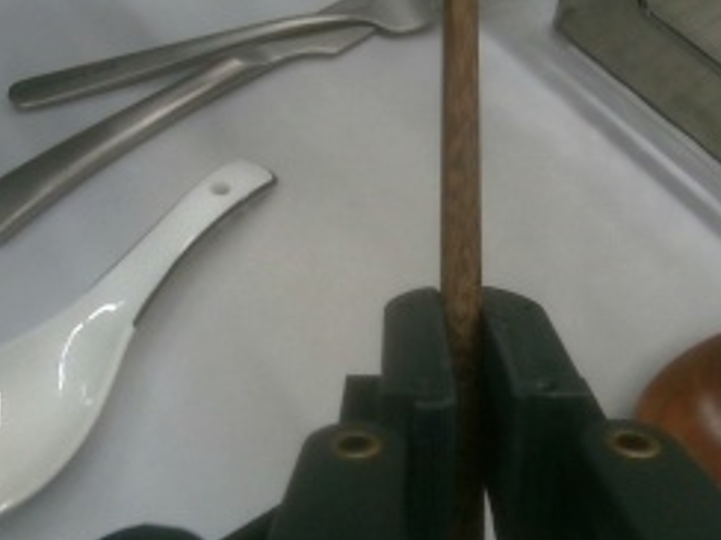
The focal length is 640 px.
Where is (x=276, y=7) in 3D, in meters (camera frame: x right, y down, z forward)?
(-0.033, -0.103, 0.259)

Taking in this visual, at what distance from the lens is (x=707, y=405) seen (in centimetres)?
15.9

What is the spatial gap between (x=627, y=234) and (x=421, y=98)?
3.45 inches

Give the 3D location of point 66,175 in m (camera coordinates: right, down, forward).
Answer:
(-0.094, -0.030, 0.213)

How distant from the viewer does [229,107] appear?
23.2 centimetres

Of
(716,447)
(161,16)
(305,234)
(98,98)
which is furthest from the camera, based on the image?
(161,16)

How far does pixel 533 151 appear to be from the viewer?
22.2 centimetres

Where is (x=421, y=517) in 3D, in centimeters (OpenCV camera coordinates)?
(0.7, 2.7, 6.8)

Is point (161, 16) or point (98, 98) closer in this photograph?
point (98, 98)

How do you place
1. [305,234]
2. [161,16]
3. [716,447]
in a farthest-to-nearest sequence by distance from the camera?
[161,16]
[305,234]
[716,447]

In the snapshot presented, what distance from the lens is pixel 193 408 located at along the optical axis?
0.176m

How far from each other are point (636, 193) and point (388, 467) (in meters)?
0.184

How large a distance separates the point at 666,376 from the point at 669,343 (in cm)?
2.3

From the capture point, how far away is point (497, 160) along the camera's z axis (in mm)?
220

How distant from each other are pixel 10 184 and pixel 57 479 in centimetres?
9.7

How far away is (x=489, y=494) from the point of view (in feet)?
0.253

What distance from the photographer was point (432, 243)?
0.203 metres

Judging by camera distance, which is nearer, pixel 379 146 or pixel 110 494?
pixel 110 494

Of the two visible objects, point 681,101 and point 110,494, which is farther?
point 681,101

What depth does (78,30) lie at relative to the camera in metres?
0.251

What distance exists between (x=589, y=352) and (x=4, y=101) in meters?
0.213

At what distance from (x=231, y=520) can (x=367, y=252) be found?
0.285 feet

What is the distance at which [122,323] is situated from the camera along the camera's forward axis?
0.577 ft
